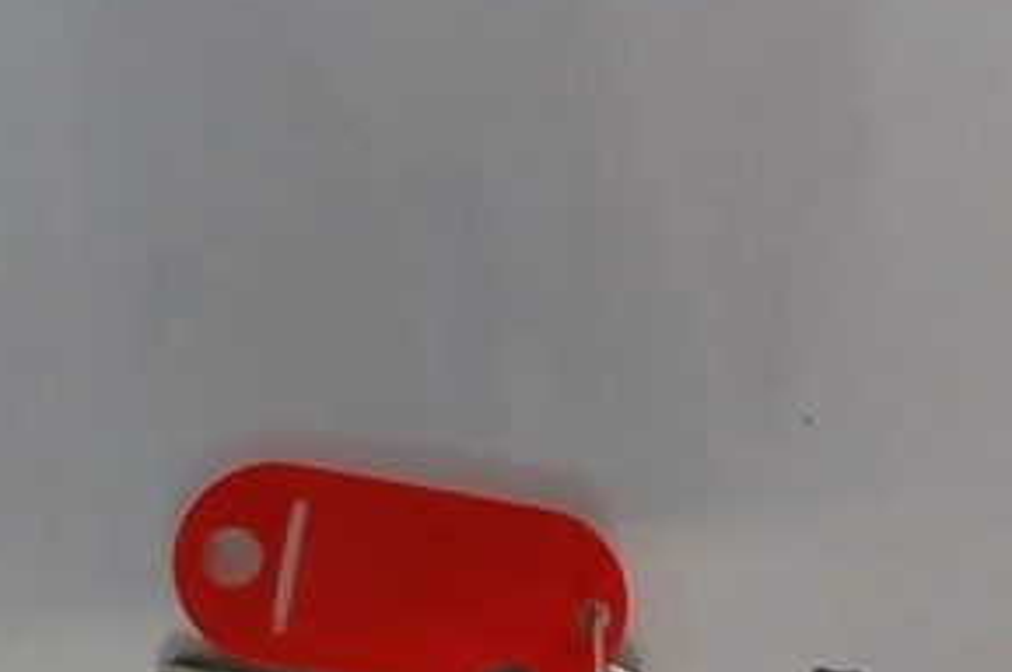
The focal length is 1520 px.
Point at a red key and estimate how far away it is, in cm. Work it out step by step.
Location: (376, 582)
Endpoints: (175, 547), (624, 622)
Size in pixels = √((624 − 175)² + (622 − 547)²) = 455 px
Real size ≈ 4.9 cm
Depth = focal length × real size ÷ size in pixels = 1520 × 4.9 ÷ 455 = 16.4 cm
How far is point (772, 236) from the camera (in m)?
0.169
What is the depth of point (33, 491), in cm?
15.8
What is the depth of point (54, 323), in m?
0.156
